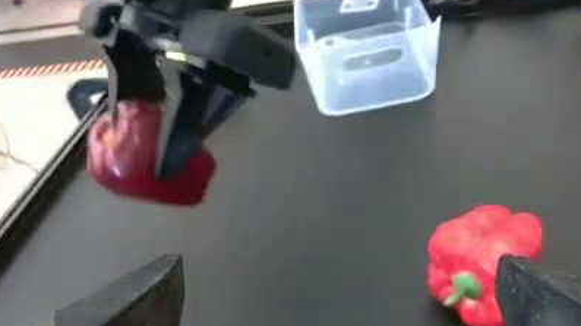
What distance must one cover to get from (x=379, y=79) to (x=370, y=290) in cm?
21.9

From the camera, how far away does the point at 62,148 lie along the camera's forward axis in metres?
0.560

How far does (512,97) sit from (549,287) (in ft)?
1.370

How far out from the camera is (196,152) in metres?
0.306

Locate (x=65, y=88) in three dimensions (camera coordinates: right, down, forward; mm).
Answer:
(-1300, -428, 2780)

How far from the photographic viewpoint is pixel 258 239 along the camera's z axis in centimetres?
39.9

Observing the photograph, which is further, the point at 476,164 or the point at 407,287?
the point at 476,164

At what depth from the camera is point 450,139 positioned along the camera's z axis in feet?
1.425

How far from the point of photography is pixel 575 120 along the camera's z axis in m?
0.414

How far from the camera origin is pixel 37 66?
123.04 inches

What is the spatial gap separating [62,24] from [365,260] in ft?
12.617

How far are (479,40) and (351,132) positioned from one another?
0.201 metres

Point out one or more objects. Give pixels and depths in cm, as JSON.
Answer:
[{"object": "peppers", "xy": [477, 268], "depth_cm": 27.1}]

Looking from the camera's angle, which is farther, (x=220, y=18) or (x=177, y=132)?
(x=177, y=132)

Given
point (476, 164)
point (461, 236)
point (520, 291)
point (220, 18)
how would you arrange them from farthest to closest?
1. point (476, 164)
2. point (461, 236)
3. point (220, 18)
4. point (520, 291)

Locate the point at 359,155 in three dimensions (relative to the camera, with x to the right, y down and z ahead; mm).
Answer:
(65, -6, 448)

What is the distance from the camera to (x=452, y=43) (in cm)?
55.2

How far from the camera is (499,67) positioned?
497 mm
